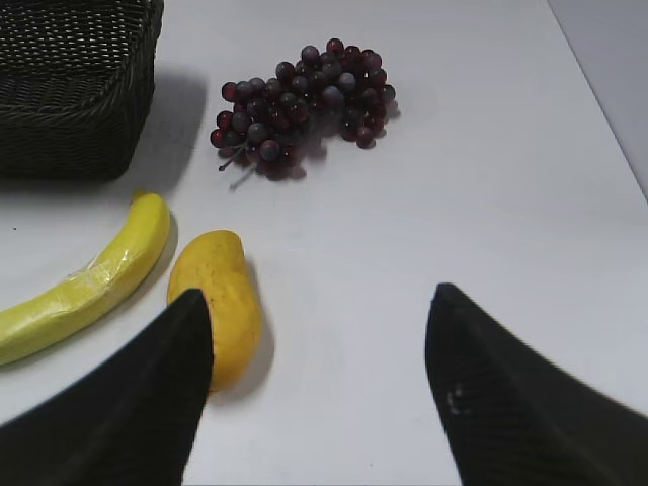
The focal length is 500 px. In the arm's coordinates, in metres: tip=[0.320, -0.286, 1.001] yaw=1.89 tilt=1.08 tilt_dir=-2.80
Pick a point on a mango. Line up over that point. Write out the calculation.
Mango: pixel (220, 300)
Where the gripper would land: below the image
Offset right in the image ≈ -0.069 m
Offset up in the image ≈ 0.098 m
Image right, in the arm's axes = (cos(yaw), sin(yaw)) = (cos(1.89), sin(1.89)) = (-0.314, 0.949)
Image up, in the arm's axes = (-sin(yaw), cos(yaw)) = (-0.949, -0.314)
Move = offset right × image right + offset up × image up = -0.069 × (-0.314, 0.949) + 0.098 × (-0.949, -0.314) = (-0.071, -0.096) m
Goal = tip + move = (0.320, -0.286) + (-0.071, -0.096) = (0.249, -0.382) m
Distance to move = √((-0.071)² + (-0.096)²) = 0.119 m
Lined up before the move (within 0.02 m)? 0.119 ≥ 0.02, so no
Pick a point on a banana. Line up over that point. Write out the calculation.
Banana: pixel (85, 282)
Where the gripper would land: below the image
Offset right in the image ≈ -0.164 m
Offset up in the image ≈ 0.124 m
Image right, in the arm's axes = (cos(yaw), sin(yaw)) = (cos(1.89), sin(1.89)) = (-0.314, 0.949)
Image up, in the arm's axes = (-sin(yaw), cos(yaw)) = (-0.949, -0.314)
Move = offset right × image right + offset up × image up = -0.164 × (-0.314, 0.949) + 0.124 × (-0.949, -0.314) = (-0.066, -0.195) m
Goal = tip + move = (0.320, -0.286) + (-0.066, -0.195) = (0.254, -0.481) m
Distance to move = √((-0.066)² + (-0.195)²) = 0.206 m
Lined up before the move (within 0.02 m)? 0.206 ≥ 0.02, so no
